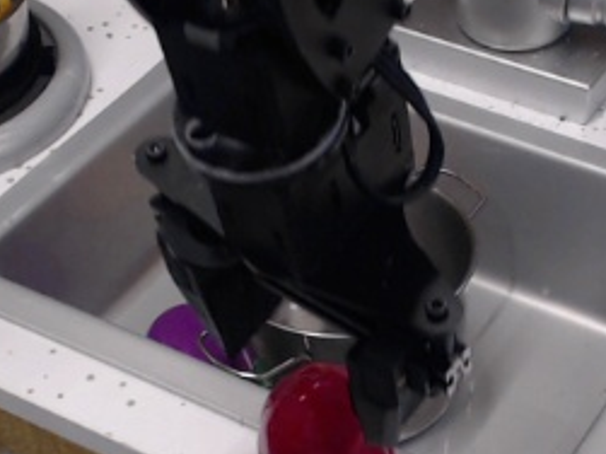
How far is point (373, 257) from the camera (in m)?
0.361
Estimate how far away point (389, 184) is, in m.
0.367
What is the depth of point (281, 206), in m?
0.332
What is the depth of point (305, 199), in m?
0.336
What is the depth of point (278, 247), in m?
0.351
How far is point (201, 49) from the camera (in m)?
0.300
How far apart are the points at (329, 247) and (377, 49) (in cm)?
5.7
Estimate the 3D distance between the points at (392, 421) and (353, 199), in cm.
6.3
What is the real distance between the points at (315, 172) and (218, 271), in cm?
8.5
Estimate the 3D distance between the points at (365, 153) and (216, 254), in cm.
6.6
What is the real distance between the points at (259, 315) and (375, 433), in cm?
5.8
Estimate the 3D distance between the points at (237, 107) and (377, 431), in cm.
11.5
